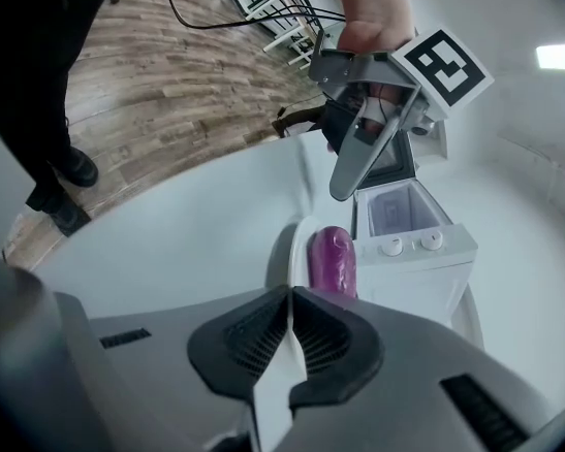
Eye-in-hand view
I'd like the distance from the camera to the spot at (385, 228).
64.1 centimeters

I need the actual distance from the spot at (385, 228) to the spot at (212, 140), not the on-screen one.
116.7 centimeters

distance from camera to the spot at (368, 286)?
29.4 centimeters

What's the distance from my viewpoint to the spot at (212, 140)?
92.8 centimeters

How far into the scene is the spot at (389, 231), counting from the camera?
64.0 centimeters

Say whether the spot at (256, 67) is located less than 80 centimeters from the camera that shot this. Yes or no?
no

